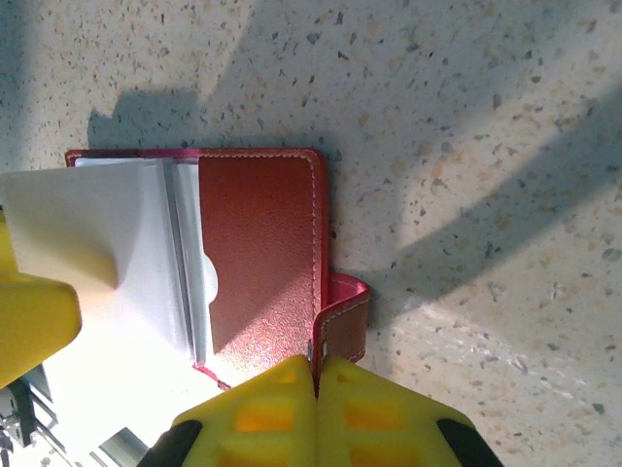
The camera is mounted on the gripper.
The spot at pixel [509, 300] sits 10cm from the camera.
Compared with the spot at pixel [350, 280], the spot at pixel [199, 305] is farther from the lens by 4cm.
Seen from the camera, the spot at pixel [535, 135] lies at a depth of 9cm.
From the viewpoint of this photo, the spot at pixel [56, 232] is 13cm away.
The distance between the lens and the spot at pixel [306, 187] is 12cm.
In the real scene, the spot at pixel [509, 300] and the spot at pixel [306, 187] are separated by 7cm, point to point.
Looking through the camera, the spot at pixel [342, 168] is about 12cm away.
